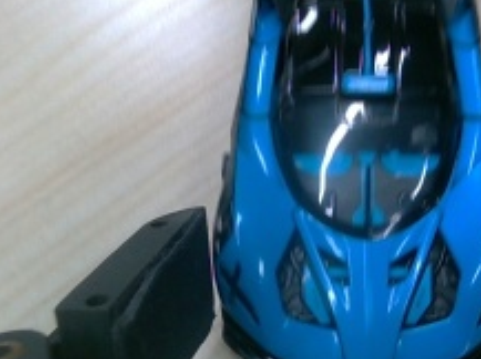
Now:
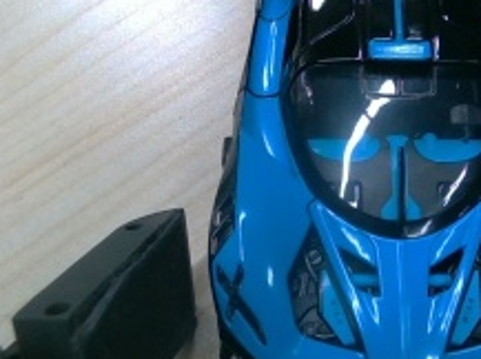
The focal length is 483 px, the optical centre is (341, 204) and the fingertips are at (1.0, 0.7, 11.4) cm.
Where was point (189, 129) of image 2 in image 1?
[192, 139]
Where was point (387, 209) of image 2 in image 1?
[357, 215]
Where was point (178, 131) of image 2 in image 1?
[182, 141]
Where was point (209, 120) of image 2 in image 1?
[209, 131]
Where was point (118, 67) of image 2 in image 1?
[128, 79]
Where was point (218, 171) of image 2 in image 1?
[219, 178]
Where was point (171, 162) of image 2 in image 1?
[176, 167]
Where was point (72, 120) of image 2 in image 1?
[89, 130]
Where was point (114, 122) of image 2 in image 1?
[126, 132]
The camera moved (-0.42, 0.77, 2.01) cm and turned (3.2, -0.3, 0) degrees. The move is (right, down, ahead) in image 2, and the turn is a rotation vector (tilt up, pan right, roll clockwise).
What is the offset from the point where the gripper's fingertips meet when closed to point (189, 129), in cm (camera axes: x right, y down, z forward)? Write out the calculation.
In image 1: (192, 139)
Lens distortion: small
Without the rotation = (192, 139) rotated by (-3.2, 0.3, 0) degrees = (196, 166)
Parallax in y = 166 - 129 = 37 px
Pixels from centre = 166 - 204 = -38 px
Depth = (focal length × move down - pixels from centre × move ahead) / parallax = (483 × 0.77 - (-38) × 2.01) / 37 = (371.91 - (-76.38)) / 37 = 448.29 / 37 = 12.1 cm
Right of the camera = (x - centre x) × depth / focal length = (189 - 341) × 12.1 / 483 = -3.8 cm
Down from the camera = (y - centre y) × depth / focal length = (129 - 204) × 12.1 / 483 = -1.9 cm
Offset = (right, down, depth) - fingertips = (-3.8, -1.9, 12.1) - (1.0, 0.7, 11.4) = (-4.8, -2.6, 0.7) cm
Between the fingers? no
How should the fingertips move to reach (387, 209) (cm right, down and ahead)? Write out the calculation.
In image 1: (357, 215)
Lens distortion: small
Without the rotation = (357, 215) rotated by (-3.2, 0.3, 0) degrees = (360, 242)
Parallax in y = 242 - 209 = 33 px
Pixels from centre = 242 - 204 = 38 px
Depth = (focal length × move down - pixels from centre × move ahead) / parallax = (483 × 0.77 - 38 × 2.01) / 33 = (371.91 - 76.38) / 33 = 295.53 / 33 = 9.0 cm
Right of the camera = (x - centre x) × depth / focal length = (387 - 341) × 9.0 / 483 = 0.9 cm
Down from the camera = (y - centre y) × depth / focal length = (209 - 204) × 9.0 / 483 = 0.1 cm
Offset = (right, down, depth) - fingertips = (0.9, 0.1, 9.0) - (1.0, 0.7, 11.4) = (-0.1, -0.6, -2.4) cm
Between the fingers? maybe
